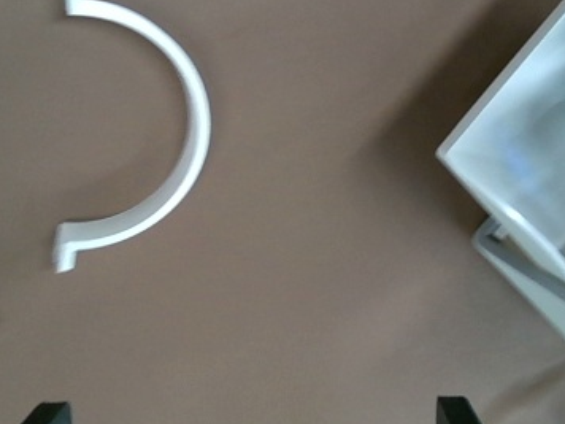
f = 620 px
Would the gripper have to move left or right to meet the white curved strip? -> Left.
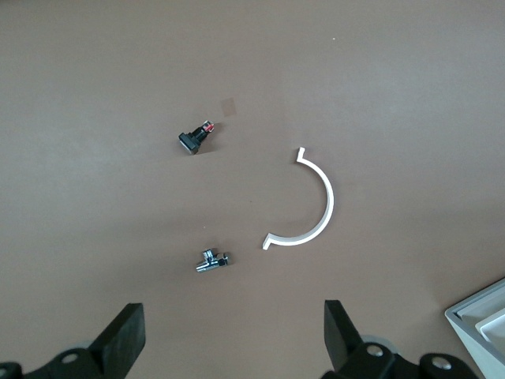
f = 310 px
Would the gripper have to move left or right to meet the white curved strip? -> Right.
